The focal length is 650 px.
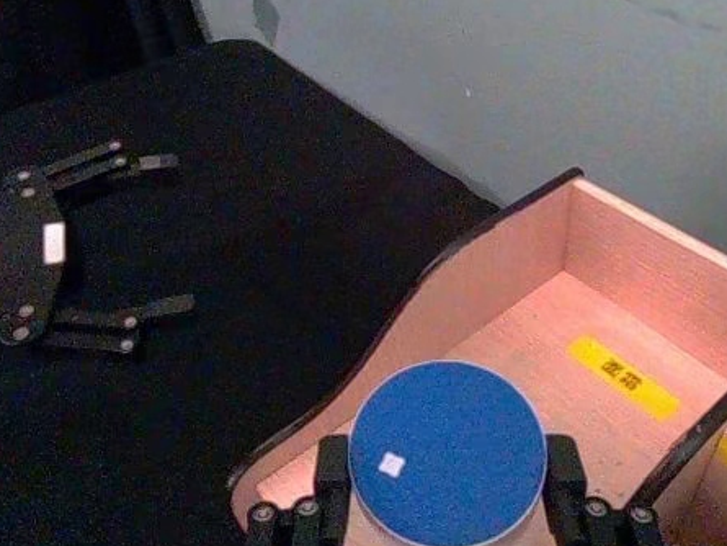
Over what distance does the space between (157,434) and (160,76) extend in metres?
0.471

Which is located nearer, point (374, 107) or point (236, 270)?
point (236, 270)

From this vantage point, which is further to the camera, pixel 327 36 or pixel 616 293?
pixel 327 36

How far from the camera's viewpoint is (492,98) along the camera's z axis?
1.419 ft

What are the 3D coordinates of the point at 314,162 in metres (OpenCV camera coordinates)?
(-0.041, -0.095, 0.554)

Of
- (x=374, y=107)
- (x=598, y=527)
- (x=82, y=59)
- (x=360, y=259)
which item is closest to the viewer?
(x=598, y=527)

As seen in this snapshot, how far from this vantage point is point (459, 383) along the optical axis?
0.160m

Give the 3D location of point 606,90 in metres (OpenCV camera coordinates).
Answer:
(0.134, -0.100, 0.340)

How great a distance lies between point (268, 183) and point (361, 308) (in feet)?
0.555

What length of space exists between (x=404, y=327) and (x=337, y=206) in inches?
10.44

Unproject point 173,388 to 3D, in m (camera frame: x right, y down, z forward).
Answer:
(-0.113, 0.069, 0.399)

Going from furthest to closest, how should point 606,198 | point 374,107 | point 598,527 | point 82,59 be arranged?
point 82,59
point 374,107
point 606,198
point 598,527

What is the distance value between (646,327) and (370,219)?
25.3 cm

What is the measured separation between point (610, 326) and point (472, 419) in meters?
0.149

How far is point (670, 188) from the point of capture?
13.19 inches

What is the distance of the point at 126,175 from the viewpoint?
0.316m

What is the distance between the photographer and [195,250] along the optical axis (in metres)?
0.491

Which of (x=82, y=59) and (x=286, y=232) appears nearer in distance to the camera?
(x=286, y=232)

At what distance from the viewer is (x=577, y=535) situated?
134 mm

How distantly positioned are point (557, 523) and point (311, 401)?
246 mm

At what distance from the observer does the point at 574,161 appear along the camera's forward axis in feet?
1.286

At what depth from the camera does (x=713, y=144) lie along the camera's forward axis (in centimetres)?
30.0

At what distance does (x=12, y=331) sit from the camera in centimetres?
27.5
